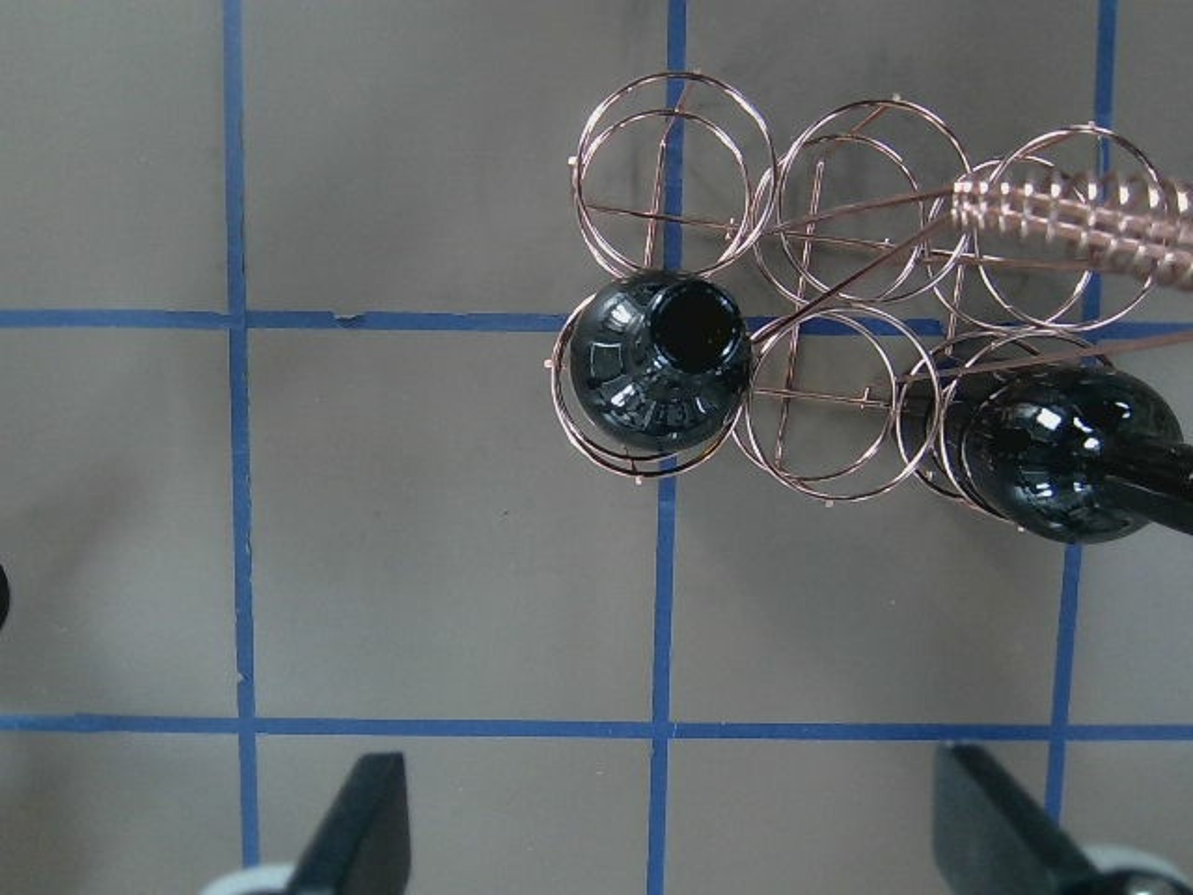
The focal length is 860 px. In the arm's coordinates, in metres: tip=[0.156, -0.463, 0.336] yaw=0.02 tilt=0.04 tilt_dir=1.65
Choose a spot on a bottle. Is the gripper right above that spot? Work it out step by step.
Bottle: pixel (660, 355)
Going straight down, the gripper lands at: (625, 517)
Offset right in the image ≈ 0.005 m
Offset up in the image ≈ 0.080 m
Image right, in the arm's axes = (cos(yaw), sin(yaw)) = (cos(0.02), sin(0.02)) = (1.000, 0.020)
Image up, in the arm's axes = (-sin(yaw), cos(yaw)) = (-0.020, 1.000)
Move = offset right × image right + offset up × image up = 0.005 × (1.000, 0.020) + 0.080 × (-0.020, 1.000) = (0.003, 0.080) m
Goal = tip + move = (0.156, -0.463) + (0.003, 0.080) = (0.159, -0.383) m
Length of the move = √(0.003² + 0.080²) = 0.080 m
Lined up (within 0.02 m)? 0.080 ≥ 0.02, so no
